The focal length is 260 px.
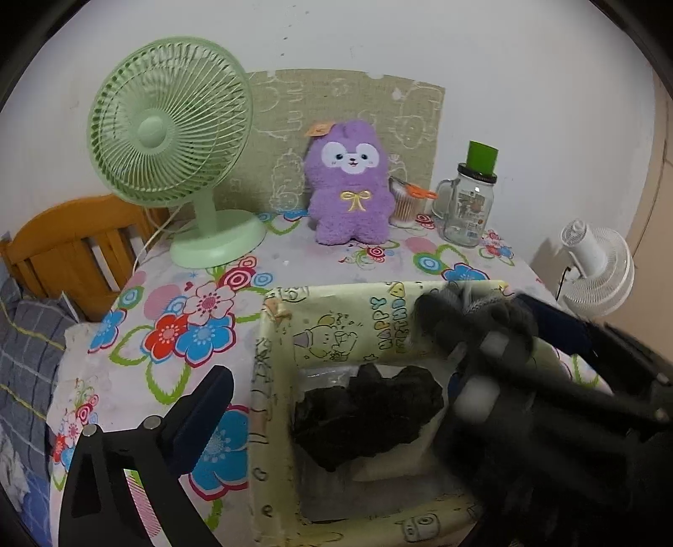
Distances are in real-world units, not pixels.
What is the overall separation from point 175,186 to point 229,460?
286mm

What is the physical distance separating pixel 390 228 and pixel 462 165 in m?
0.174

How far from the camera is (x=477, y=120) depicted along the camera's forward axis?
1.278 feet

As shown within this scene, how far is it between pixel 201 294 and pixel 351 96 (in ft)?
1.333

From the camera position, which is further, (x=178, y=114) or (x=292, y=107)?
(x=292, y=107)

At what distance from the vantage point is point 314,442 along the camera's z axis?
132 mm

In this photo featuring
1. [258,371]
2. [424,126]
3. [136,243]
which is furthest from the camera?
[136,243]

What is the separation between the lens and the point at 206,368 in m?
0.223

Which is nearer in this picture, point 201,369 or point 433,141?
point 201,369

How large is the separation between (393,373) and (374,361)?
0.79 inches

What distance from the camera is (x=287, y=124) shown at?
1.262 ft

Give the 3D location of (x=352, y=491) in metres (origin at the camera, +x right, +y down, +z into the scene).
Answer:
(0.010, 0.142, 0.147)

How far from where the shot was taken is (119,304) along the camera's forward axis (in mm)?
275

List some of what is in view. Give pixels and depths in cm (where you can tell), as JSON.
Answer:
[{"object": "green lid", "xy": [482, 158], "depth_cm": 32.6}, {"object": "green desk fan", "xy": [168, 139], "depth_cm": 18.7}, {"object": "purple plush toy", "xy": [349, 185], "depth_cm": 35.9}, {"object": "pale yellow cartoon-print fabric bin", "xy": [268, 379], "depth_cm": 12.4}, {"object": "white fan", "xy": [597, 269]}]

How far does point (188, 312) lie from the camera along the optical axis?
27.7 centimetres

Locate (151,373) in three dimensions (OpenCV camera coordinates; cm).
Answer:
(-19.6, 8.3, 20.9)

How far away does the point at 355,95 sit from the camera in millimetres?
359

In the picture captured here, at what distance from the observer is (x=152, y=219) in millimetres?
411
